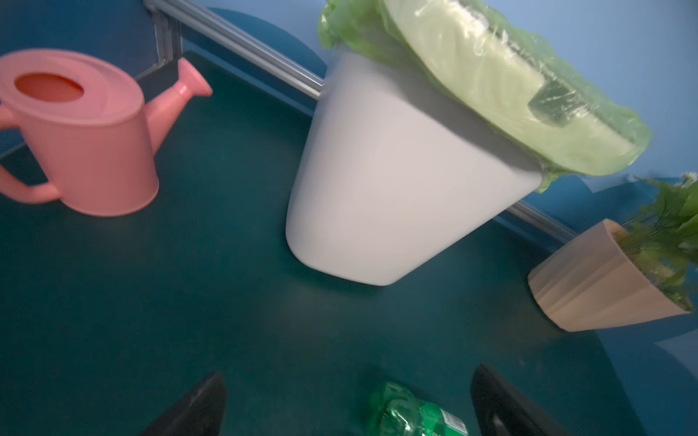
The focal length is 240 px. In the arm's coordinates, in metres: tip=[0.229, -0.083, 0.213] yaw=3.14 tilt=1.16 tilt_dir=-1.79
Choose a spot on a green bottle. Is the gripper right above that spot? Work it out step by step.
Green bottle: pixel (412, 415)
Going straight down, the gripper lands at: (251, 417)
Offset right in the picture: about 0.152 m
Offset up in the picture: about 0.000 m
Picture right, in the arm's axes = (cos(yaw), sin(yaw)) = (cos(3.14), sin(3.14)) = (-1.000, 0.002)
Picture up, in the arm's axes = (-sin(yaw), cos(yaw)) = (-0.002, -1.000)
Move = offset right * picture right + offset up * picture up = 0.152 * (-1.000, 0.002) + 0.000 * (-0.002, -1.000) = (-0.152, 0.000) m
Goal = tip + move = (0.229, -0.083) + (-0.152, 0.000) = (0.077, -0.083) m
Length of the move = sqrt((-0.152)^2 + 0.000^2) = 0.152 m
Lined up (within 0.02 m)? 0.152 >= 0.02, so no
